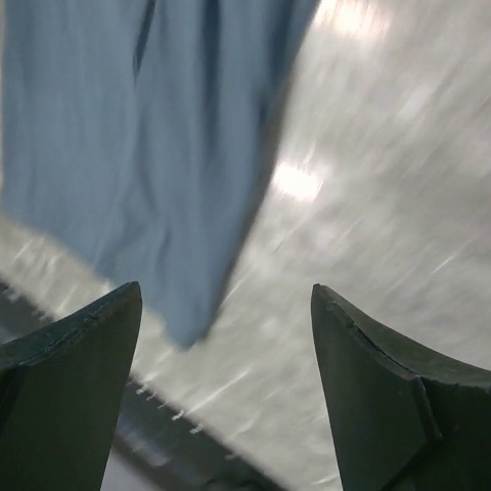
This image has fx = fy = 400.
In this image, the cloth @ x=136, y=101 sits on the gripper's left.
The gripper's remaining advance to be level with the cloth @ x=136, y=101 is 17 cm.
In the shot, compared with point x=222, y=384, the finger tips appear higher.
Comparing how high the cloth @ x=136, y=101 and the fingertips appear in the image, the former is higher.
